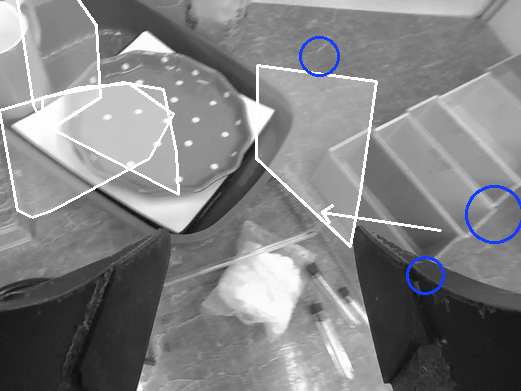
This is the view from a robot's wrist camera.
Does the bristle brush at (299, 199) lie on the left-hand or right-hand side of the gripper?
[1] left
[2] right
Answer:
[2] right
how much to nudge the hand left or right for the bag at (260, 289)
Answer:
0.1 inches to the left
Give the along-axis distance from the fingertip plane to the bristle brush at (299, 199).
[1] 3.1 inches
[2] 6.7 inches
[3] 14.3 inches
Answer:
[2] 6.7 inches
